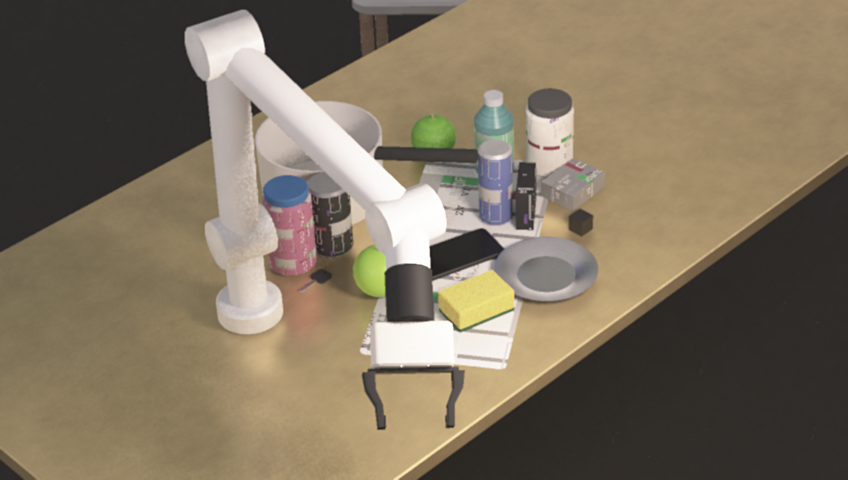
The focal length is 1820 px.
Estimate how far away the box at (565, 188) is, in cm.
305.6
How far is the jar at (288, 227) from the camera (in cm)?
283.9
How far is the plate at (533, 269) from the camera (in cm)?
273.9
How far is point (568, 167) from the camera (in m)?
2.92
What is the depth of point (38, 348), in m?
2.65
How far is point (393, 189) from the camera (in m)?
2.36
